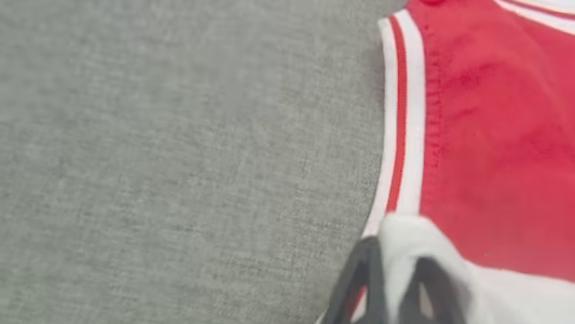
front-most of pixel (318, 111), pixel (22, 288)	pixel (22, 288)
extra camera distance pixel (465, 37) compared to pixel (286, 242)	1.9 inches
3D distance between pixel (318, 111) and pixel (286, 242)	2.1 inches
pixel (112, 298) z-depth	5.9 inches
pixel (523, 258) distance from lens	6.7 inches
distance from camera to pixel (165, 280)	6.1 inches
